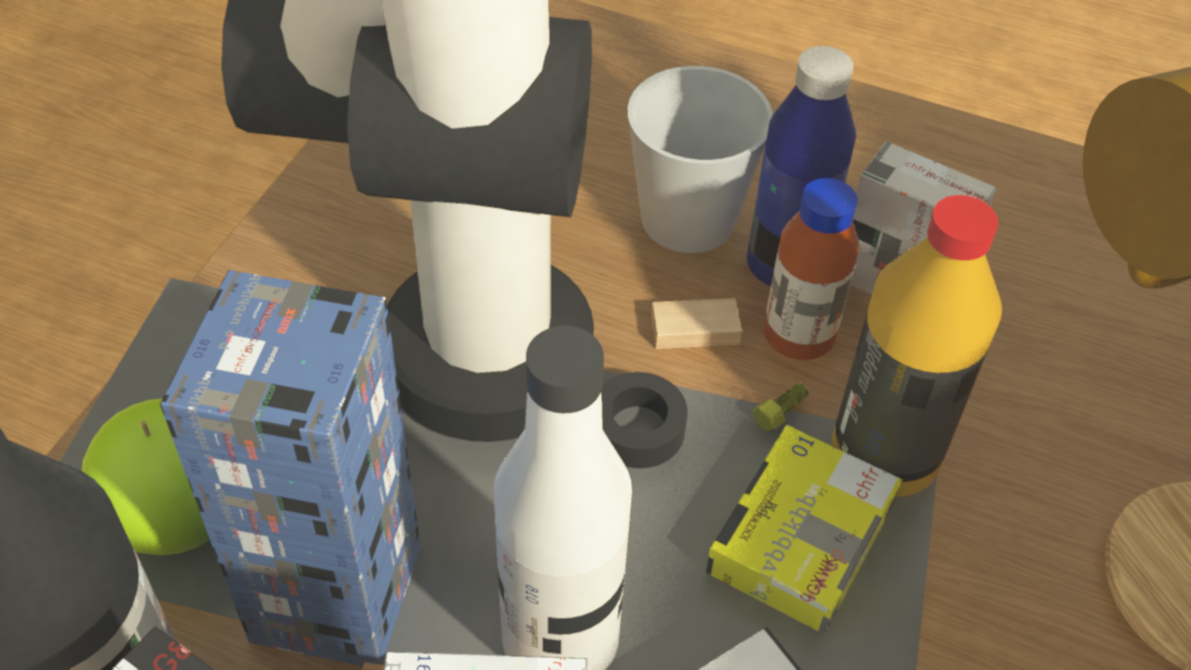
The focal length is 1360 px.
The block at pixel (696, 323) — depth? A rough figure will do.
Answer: 81 cm.
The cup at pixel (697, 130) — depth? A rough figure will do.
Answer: 87 cm.
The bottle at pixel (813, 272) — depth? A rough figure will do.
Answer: 76 cm.
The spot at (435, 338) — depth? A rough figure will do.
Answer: 76 cm.
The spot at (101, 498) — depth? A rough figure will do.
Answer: 52 cm.
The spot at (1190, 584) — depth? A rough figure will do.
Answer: 71 cm.
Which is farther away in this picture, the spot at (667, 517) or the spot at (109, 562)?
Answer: The spot at (667, 517) is the more distant one.
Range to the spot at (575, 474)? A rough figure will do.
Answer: Approximately 55 cm.
